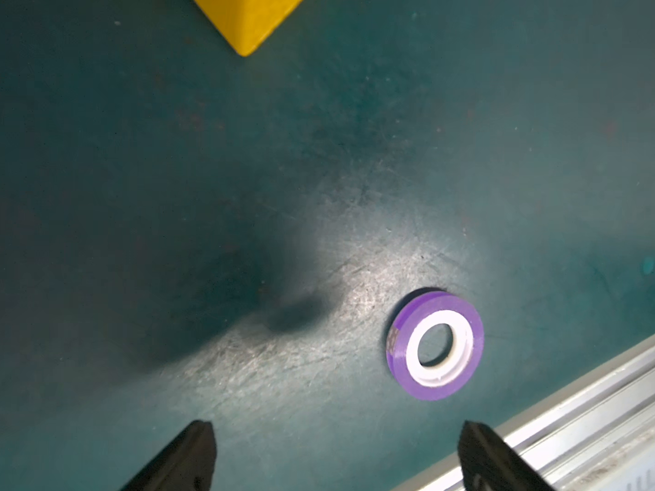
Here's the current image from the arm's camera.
the yellow box at (246, 21) left/right of gripper: Left
measured fingertip distance to the purple tape roll at (430, 383): 3 inches
fingertips to the yellow box at (246, 21) along approach axis: 2 inches
vertical aim offset for the yellow box at (246, 21), gripper frame: 4 inches up
